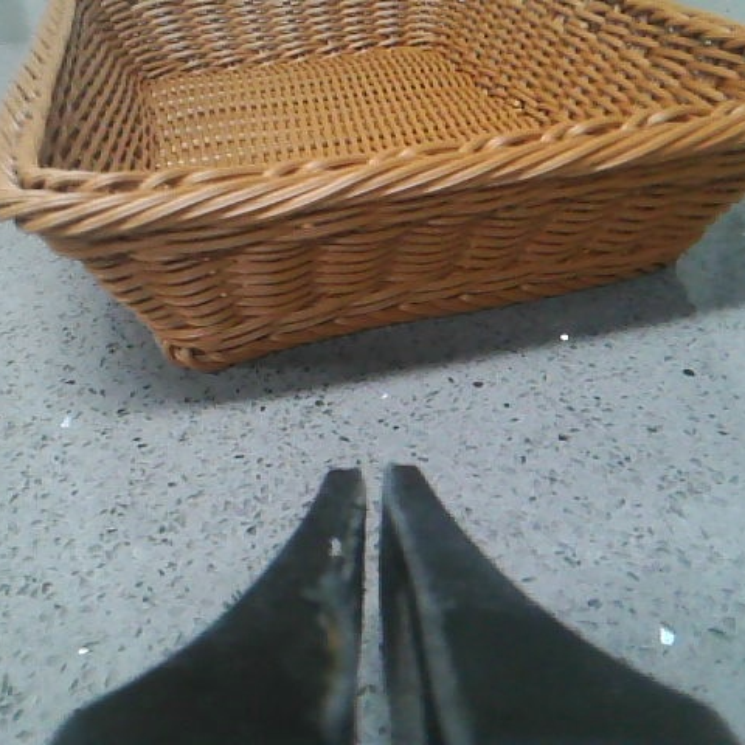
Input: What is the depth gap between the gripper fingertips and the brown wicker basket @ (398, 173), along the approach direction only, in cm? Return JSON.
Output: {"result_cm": 7.8}
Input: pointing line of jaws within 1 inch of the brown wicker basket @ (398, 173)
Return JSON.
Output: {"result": false}
